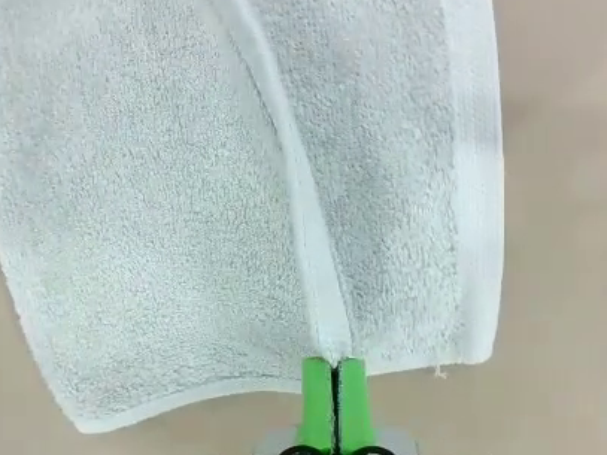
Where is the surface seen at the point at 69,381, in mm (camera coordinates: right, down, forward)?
(-99, 63, 207)

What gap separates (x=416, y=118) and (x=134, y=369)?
0.481ft

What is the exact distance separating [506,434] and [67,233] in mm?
215

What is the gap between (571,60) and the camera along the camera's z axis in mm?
186

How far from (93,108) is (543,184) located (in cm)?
17.2

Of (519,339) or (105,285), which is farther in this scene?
(519,339)

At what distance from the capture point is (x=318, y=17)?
6.90 inches

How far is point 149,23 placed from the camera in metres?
0.171

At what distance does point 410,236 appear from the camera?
0.201 meters

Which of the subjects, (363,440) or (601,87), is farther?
(601,87)

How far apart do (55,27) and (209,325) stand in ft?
0.411

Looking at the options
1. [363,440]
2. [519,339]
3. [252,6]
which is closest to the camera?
[363,440]

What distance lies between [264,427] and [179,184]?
0.358 feet

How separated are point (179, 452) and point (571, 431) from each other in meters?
0.195

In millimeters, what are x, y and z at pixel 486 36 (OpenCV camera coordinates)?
(66, -70, 181)

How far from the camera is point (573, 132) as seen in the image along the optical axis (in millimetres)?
195

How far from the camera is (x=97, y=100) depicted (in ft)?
0.582

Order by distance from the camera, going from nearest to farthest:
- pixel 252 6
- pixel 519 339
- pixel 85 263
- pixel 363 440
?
pixel 363 440 → pixel 252 6 → pixel 85 263 → pixel 519 339

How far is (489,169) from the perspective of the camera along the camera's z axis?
0.195 m

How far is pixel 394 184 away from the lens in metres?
0.194

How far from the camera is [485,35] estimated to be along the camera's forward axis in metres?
0.181

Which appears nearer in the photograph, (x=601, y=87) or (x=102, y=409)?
(x=601, y=87)

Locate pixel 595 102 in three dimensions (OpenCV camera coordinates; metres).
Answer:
(0.116, -0.052, 0.192)
